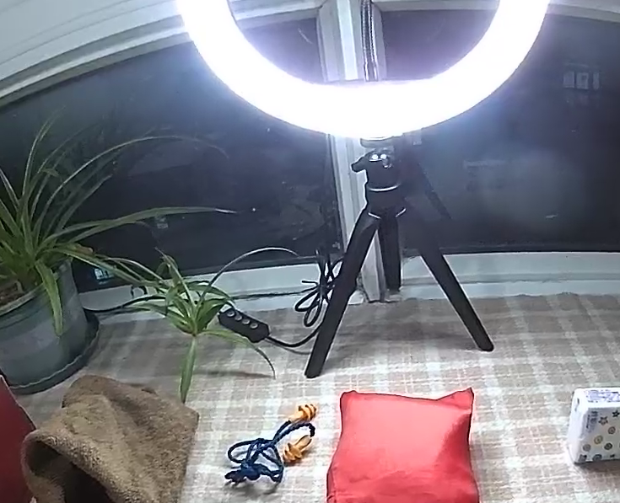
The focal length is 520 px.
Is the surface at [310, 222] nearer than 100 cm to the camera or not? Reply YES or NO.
YES

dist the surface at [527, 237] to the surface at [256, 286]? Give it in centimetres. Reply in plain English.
The distance of the surface at [527, 237] from the surface at [256, 286] is about 33.2 cm.

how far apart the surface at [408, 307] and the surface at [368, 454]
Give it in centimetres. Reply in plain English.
The straight-line distance between the surface at [408, 307] and the surface at [368, 454] is 25.3 cm.

